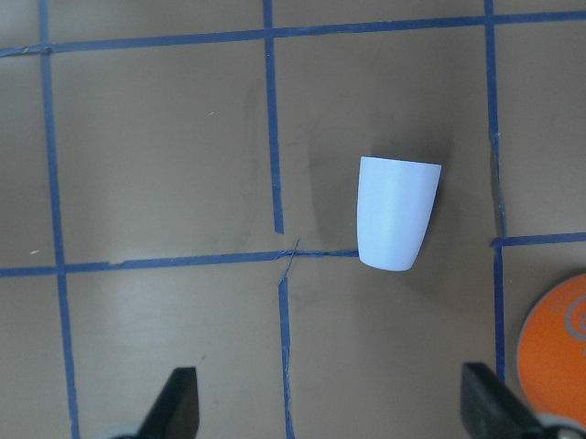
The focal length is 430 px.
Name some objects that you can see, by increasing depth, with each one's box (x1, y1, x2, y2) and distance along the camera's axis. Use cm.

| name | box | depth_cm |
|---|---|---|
| white cup | [357, 156, 441, 271] | 39.9 |
| orange round plate | [517, 274, 586, 425] | 40.6 |

